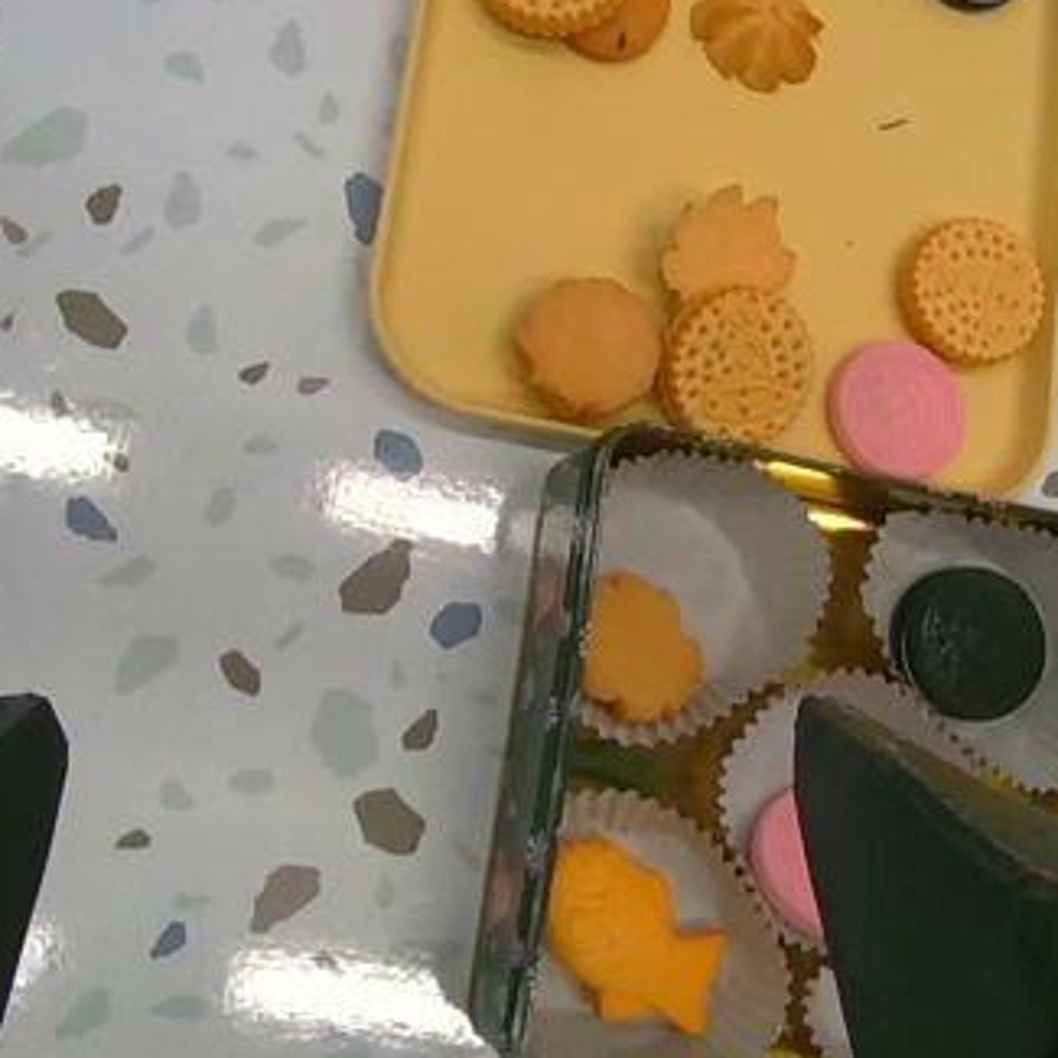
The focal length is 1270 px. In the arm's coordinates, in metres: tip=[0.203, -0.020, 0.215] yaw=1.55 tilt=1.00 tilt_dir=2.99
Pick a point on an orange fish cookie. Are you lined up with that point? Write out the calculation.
Orange fish cookie: at (613, 932)
Going straight down, the gripper lands at: (295, 709)
Error right in the picture ≈ 0.083 m
Error up in the picture ≈ -0.058 m
Picture right, in the arm's axes = (cos(yaw), sin(yaw)) = (cos(1.55), sin(1.55)) = (0.021, 1.000)
Picture up, in the arm's axes = (-sin(yaw), cos(yaw)) = (-1.000, 0.021)
Move = error right * picture right + error up * picture up = 0.083 * (0.021, 1.000) + (-0.058) * (-1.000, 0.021) = (0.060, 0.082) m
New position = tip + move = (0.203, -0.020) + (0.060, 0.082) = (0.263, 0.062) m
Distance to move = sqrt(0.060^2 + 0.082^2) = 0.102 m
Lined up (within 0.02 m)? 0.102 >= 0.02, so no
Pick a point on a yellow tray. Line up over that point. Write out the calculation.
Yellow tray: at (548, 167)
Going straight down, the gripper lands at: (295, 709)
Error right in the picture ≈ 0.072 m
Error up in the picture ≈ 0.162 m
Picture right, in the arm's axes = (cos(yaw), sin(yaw)) = (cos(1.55), sin(1.55)) = (0.021, 1.000)
Picture up, in the arm's axes = (-sin(yaw), cos(yaw)) = (-1.000, 0.021)
Move = error right * picture right + error up * picture up = 0.072 * (0.021, 1.000) + 0.162 * (-1.000, 0.021) = (-0.160, 0.075) m
New position = tip + move = (0.203, -0.020) + (-0.160, 0.075) = (0.043, 0.055) m
Distance to move = sqrt((-0.160)^2 + 0.075^2) = 0.177 m
Lined up already (within 0.02 m)? 0.177 >= 0.02, so no
